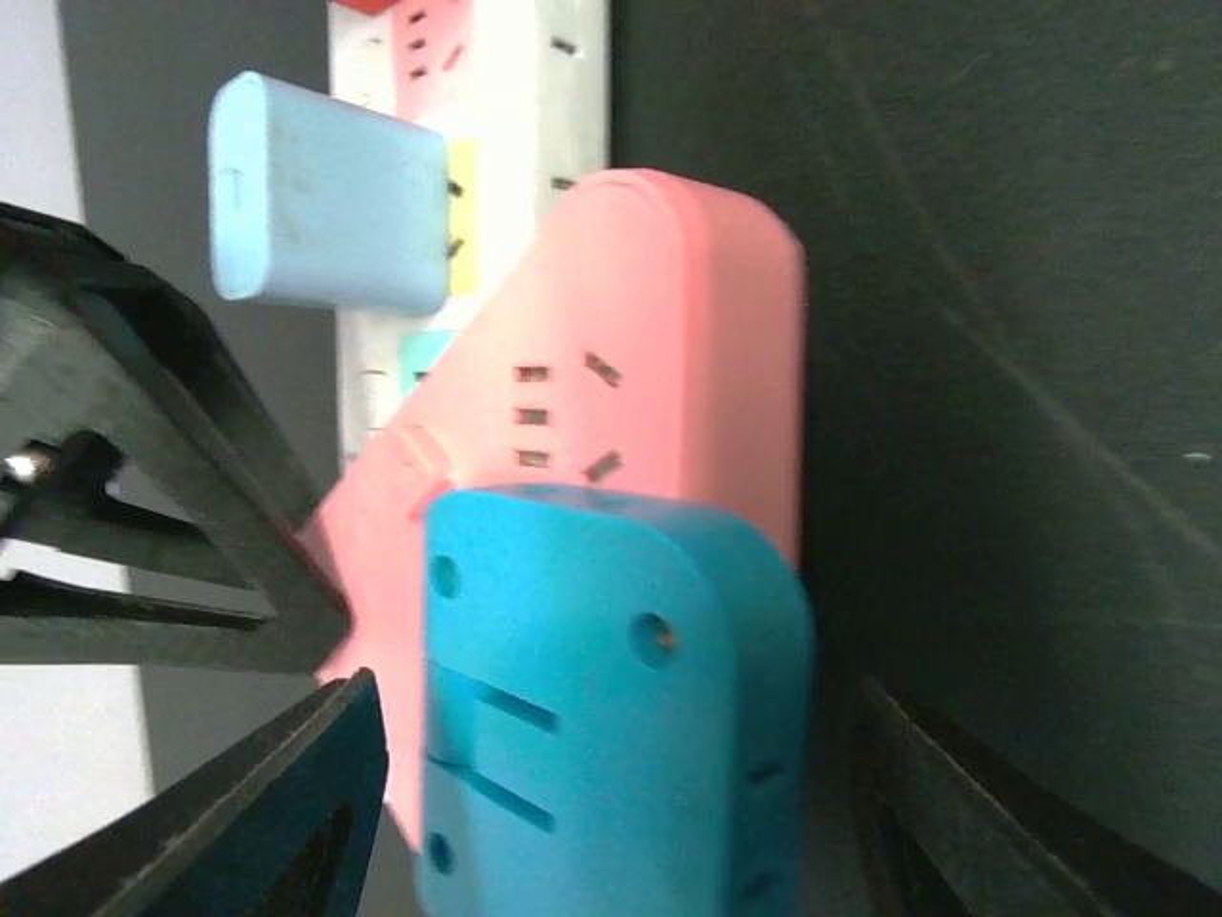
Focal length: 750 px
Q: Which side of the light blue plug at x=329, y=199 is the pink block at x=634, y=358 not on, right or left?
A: Left
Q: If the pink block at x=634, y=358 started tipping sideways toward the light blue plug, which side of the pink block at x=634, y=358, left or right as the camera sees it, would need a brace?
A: Left
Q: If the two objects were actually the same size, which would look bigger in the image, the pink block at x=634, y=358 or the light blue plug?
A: The pink block
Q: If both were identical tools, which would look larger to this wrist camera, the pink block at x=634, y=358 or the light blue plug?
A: The pink block
